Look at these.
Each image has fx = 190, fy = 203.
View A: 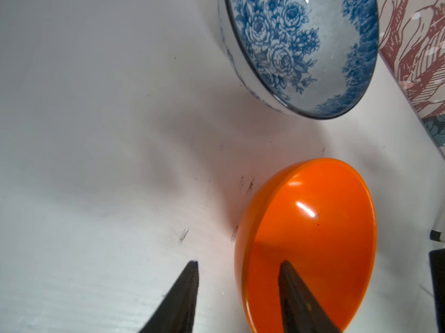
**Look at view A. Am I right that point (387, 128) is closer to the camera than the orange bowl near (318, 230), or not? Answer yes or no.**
No

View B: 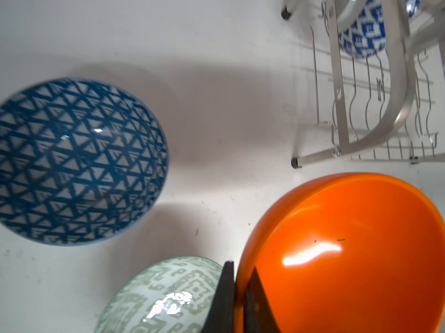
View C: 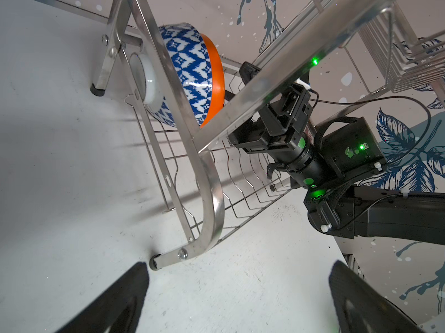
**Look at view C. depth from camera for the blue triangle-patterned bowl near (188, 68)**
19.3 cm

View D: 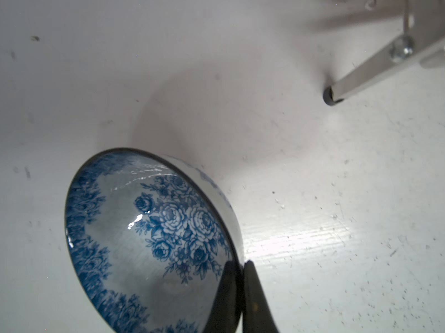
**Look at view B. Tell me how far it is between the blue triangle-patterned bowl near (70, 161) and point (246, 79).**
22.0 cm

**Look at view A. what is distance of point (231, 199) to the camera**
14.7 cm

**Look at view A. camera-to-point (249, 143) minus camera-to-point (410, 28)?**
-6.0 cm

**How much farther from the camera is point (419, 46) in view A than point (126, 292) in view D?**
9.6 cm

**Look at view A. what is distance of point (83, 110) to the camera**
11.1 cm

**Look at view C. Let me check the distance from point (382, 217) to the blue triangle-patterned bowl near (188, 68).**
29.9 cm

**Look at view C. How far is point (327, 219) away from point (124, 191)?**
27.5 cm

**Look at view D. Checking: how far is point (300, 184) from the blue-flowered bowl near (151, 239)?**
13.0 cm

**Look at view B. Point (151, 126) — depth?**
17.0 cm

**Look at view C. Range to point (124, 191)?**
24.6 cm

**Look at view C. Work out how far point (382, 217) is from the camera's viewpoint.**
23.6 cm

